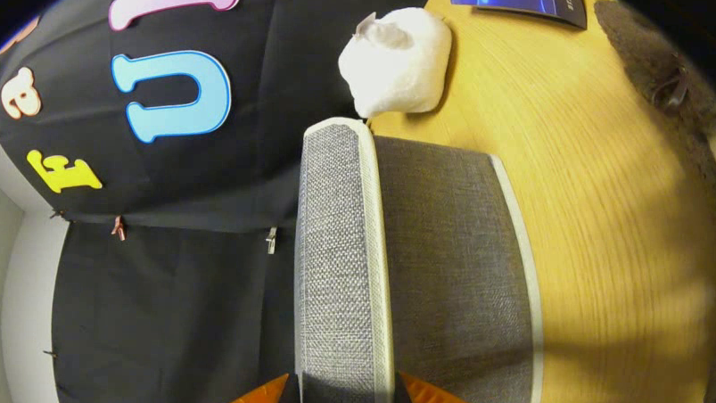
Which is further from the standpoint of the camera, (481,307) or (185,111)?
(185,111)

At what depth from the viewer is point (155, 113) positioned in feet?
2.028

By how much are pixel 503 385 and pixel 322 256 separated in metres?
0.160

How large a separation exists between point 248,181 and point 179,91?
1.500 ft

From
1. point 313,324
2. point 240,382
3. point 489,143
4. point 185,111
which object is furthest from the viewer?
point 240,382

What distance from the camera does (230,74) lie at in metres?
0.578

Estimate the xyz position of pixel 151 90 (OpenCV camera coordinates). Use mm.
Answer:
(-498, -358, 549)

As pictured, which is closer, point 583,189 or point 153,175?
point 583,189

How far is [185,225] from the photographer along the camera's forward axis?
1057 mm

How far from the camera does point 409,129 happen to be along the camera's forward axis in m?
0.487

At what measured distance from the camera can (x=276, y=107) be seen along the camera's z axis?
698mm

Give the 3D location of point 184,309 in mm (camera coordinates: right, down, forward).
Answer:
(-653, 433, 879)

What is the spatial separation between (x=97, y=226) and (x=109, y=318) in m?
0.531

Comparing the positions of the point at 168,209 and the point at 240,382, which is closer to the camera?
the point at 240,382

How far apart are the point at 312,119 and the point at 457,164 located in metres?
0.596

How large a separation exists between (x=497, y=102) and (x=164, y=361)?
1.262 meters

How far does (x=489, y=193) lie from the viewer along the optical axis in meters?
0.231

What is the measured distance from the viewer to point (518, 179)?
9.78 inches

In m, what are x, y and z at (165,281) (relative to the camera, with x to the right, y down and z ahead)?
(-0.757, 0.321, 0.927)

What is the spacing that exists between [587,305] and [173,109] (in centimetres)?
87.9

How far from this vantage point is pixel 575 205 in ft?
0.594

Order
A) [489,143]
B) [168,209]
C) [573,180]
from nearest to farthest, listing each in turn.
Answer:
[573,180]
[489,143]
[168,209]

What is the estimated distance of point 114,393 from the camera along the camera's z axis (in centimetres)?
60.0
